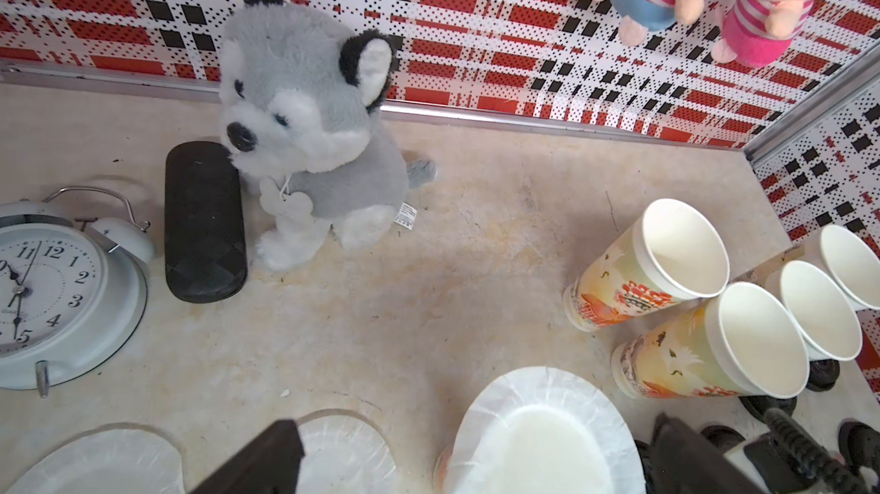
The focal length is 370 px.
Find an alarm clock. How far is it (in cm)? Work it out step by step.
Location: (41, 283)
Edges: (47, 196), (47, 391)
Apparent size = 391 − 196 = 195 px
Real size ≈ 15.1 cm
Distance = focal length × real size / apparent size = 370 × 15.1 / 195 = 28.7 cm
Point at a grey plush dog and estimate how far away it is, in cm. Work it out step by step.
Location: (309, 143)
Edges: (222, 123), (388, 73)
Apparent size = √((388 − 222)² + (123 − 73)²) = 173 px
Real size ≈ 11.7 cm
Distance = focal length × real size / apparent size = 370 × 11.7 / 173 = 25.0 cm
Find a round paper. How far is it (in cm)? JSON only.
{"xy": [103, 485], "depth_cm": 27.4}
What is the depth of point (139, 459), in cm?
28.5
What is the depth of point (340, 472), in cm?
32.0
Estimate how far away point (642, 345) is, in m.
0.396
